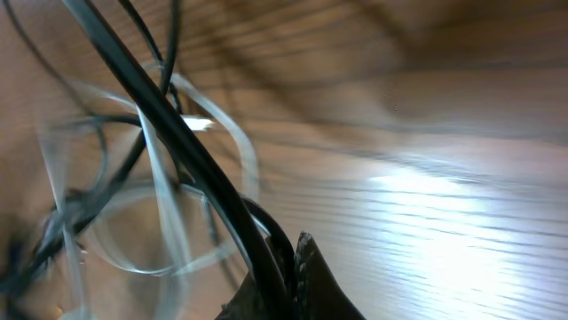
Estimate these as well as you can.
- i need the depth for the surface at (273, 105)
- I'd say 0.159 metres.
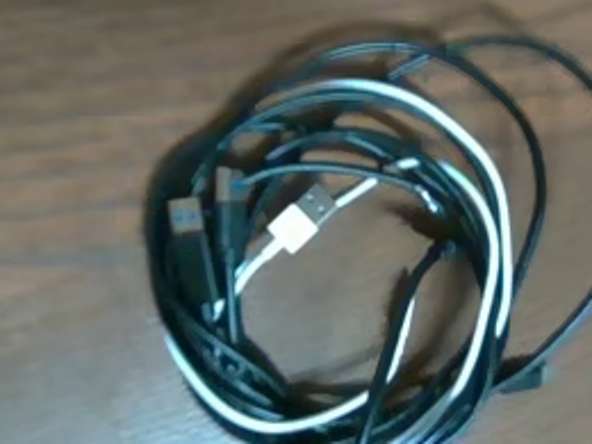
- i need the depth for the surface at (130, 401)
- I'd say 0.283 metres.
